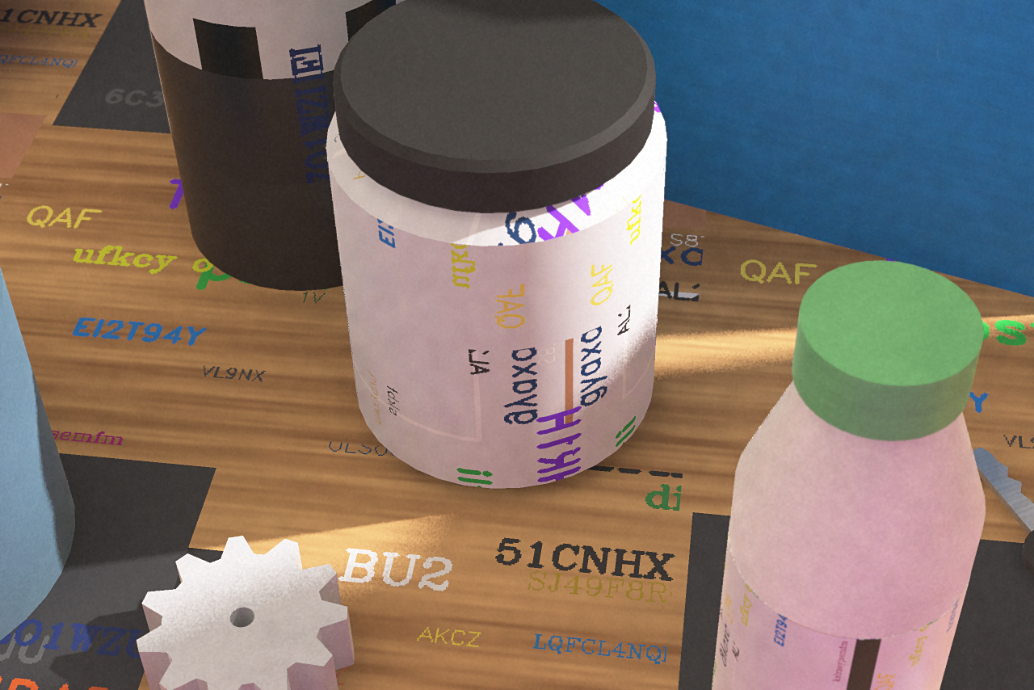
Operator: Which one's further back, the gear at (247,624) or the bottle at (858,494)? Use a full sentence.
Robot: Measured from the camera, the farther of the gear at (247,624) and the bottle at (858,494) is the gear.
Operator: Which one's further back, the surface at (613,295) or the surface at (331,233)? Use a full sentence.
Robot: Measured from the camera, the farther of the surface at (613,295) and the surface at (331,233) is the surface at (331,233).
Operator: Which one's further back, the surface at (424,244) or the surface at (1033,171)? Use a full sentence.
Robot: Measured from the camera, the farther of the surface at (424,244) and the surface at (1033,171) is the surface at (1033,171).
Operator: What is the depth value of the jar at (499,233), in centimetres? Use a full sentence.
Robot: The distance between the lens and the jar at (499,233) is 37.3 cm.
